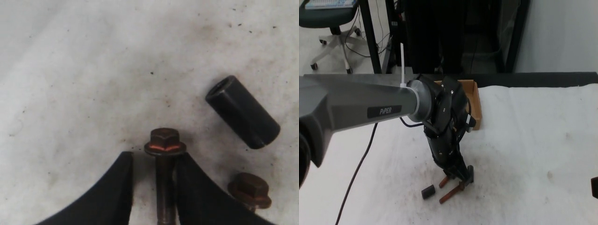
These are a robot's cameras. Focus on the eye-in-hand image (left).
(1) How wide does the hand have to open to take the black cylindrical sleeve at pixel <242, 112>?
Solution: Best guess: 0.7in.
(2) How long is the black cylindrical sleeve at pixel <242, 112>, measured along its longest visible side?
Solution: About 1.4in.
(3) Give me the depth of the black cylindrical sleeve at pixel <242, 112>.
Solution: The camera is 4.2in from the black cylindrical sleeve at pixel <242, 112>.
